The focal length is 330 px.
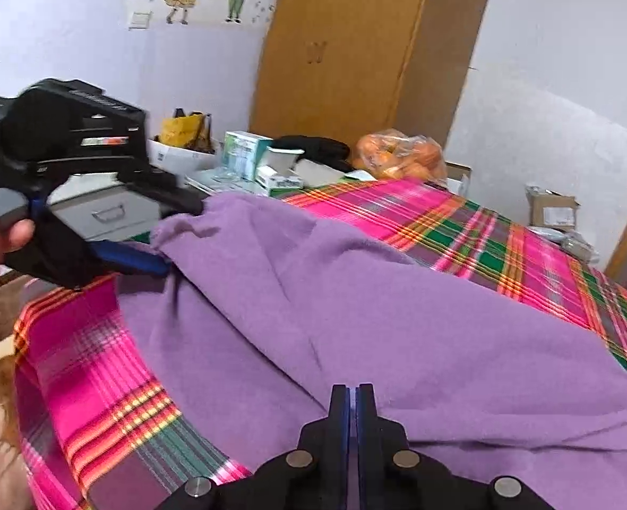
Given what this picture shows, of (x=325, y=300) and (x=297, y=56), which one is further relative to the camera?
(x=297, y=56)

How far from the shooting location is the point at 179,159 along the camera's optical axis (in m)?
1.154

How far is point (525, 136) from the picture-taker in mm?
1191

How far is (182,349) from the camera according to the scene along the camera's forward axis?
171 millimetres

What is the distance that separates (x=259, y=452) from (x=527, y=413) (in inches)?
5.66

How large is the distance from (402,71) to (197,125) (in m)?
0.782

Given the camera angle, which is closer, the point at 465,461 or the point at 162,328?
the point at 465,461

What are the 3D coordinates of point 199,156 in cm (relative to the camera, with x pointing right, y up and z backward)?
(-44.3, 38.9, -118.0)

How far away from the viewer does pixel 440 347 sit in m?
0.175

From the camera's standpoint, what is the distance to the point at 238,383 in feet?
0.508

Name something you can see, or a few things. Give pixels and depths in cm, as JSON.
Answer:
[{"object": "cardboard box", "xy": [551, 208], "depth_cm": 106.7}, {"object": "purple fleece garment", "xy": [411, 317], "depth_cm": 19.7}, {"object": "wooden wardrobe", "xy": [368, 30], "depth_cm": 100.8}]

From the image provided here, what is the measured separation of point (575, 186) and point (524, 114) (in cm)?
39.5

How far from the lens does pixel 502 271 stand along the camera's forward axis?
1.170ft

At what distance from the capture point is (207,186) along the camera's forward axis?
0.846 m

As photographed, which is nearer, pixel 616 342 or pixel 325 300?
pixel 325 300

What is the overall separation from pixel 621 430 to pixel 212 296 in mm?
289

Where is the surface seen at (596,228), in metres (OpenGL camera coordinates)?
(1.204, 0.180, -1.021)

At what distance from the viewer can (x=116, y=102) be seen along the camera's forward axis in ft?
0.462
